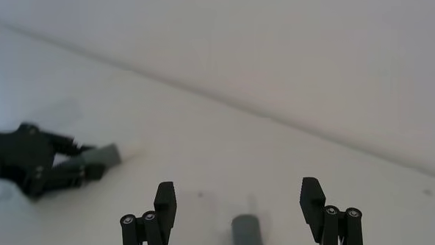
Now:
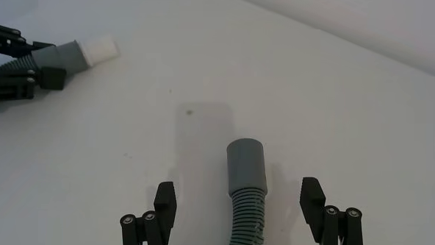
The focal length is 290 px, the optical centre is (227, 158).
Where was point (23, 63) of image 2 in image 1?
[73, 161]
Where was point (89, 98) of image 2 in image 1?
[121, 186]
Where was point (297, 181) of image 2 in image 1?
out of view
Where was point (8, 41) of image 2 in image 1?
[63, 145]
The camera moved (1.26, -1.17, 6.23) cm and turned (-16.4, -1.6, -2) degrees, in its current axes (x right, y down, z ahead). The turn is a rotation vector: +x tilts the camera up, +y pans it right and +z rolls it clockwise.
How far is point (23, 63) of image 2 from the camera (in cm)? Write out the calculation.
Match in image 1: (73, 161)
Lens distortion: small
Without the rotation = (73, 161) rotated by (16.4, 1.6, 2) degrees = (79, 71)
Parallax in x = 79 - 23 = 56 px
Pixels from centre = 79 - 227 = -148 px
Depth = (focal length * move right - pixels from centre * move ahead) / parallax = (290 * 1.26 - (-148) * 6.23) / 56 = (365.4 - (-922.04)) / 56 = 1287.44 / 56 = 23.0 cm
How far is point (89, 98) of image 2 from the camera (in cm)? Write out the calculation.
Match in image 1: (121, 186)
Lens distortion: small
Without the rotation = (121, 186) rotated by (16.4, 1.6, 2) degrees = (129, 99)
Parallax in x = 129 - 89 = 40 px
Pixels from centre = 129 - 227 = -98 px
Depth = (focal length * move right - pixels from centre * move ahead) / parallax = (290 * 1.26 - (-98) * 6.23) / 40 = (365.4 - (-610.54)) / 40 = 975.94 / 40 = 24.4 cm
